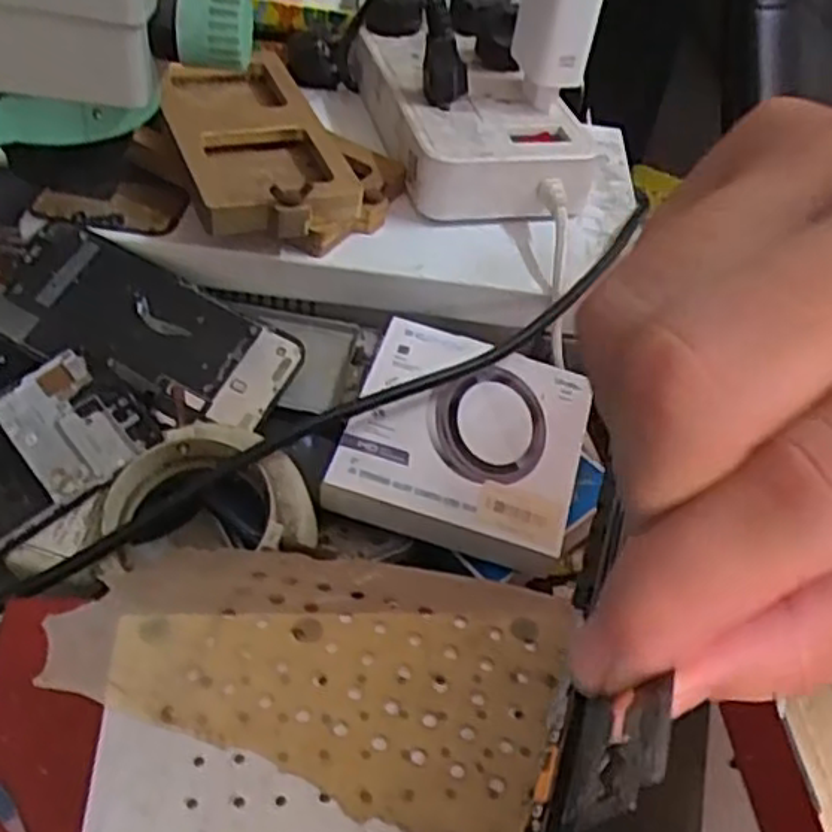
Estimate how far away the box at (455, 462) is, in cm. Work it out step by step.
Edges: (342, 431), (571, 505)
Actual span: about 11.1 cm
Span in pixels = sqrt((571 - 342)^2 + (505 - 431)^2) = 241 px
Focal length: about 880 px
Distance from the camera = focal length * actual span / span in pixels = 880 * 11.1 / 241 = 40.5 cm
